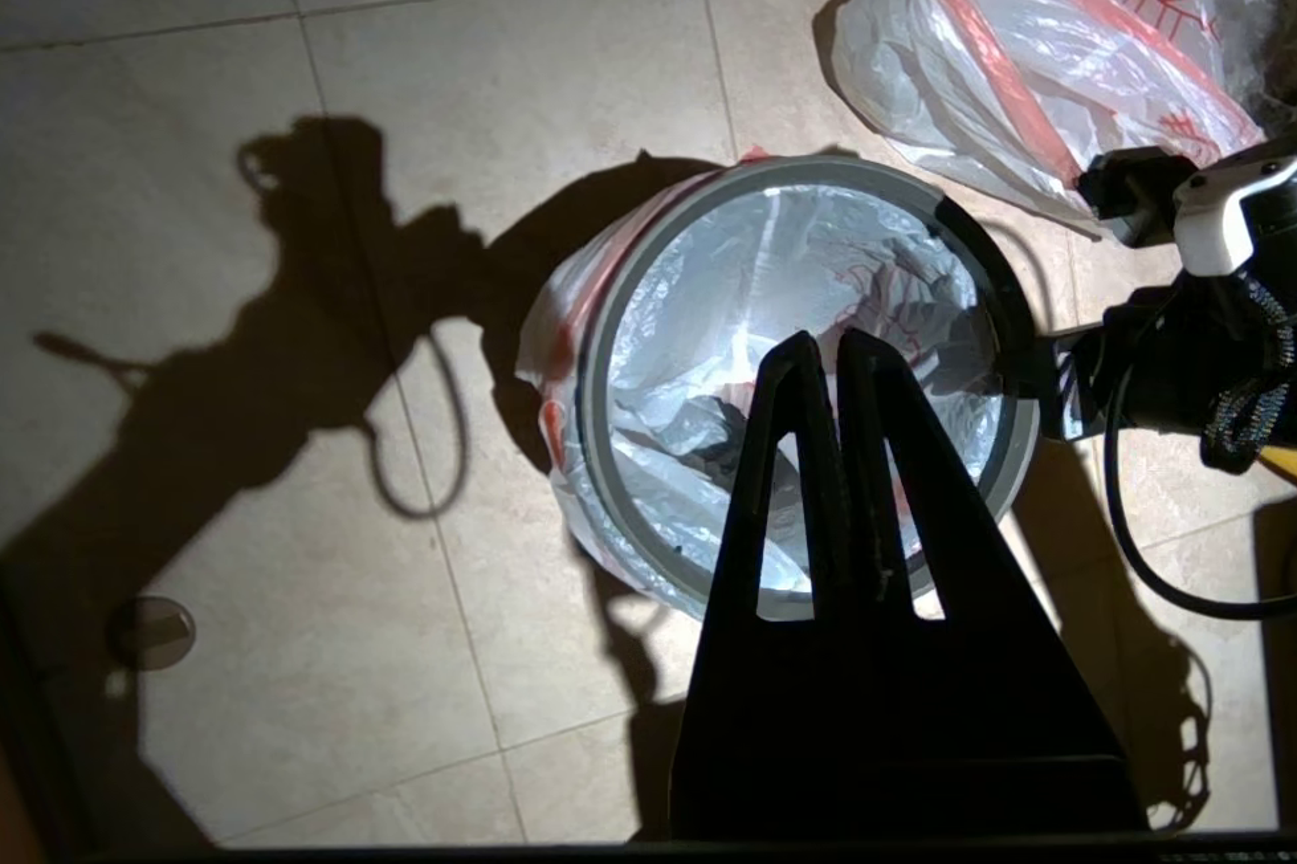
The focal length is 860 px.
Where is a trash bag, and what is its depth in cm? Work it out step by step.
Location: (1026, 57)
Edges: (835, 72), (1224, 72)
Apparent span = 1224 - 835 = 389 px
Physical span ~ 29.1 cm
Distance from the camera = focal length * physical span / apparent span = 860 * 29.1 / 389 = 64.3 cm
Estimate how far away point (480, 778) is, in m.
0.73
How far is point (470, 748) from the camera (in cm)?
72.1
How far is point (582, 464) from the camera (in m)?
0.42
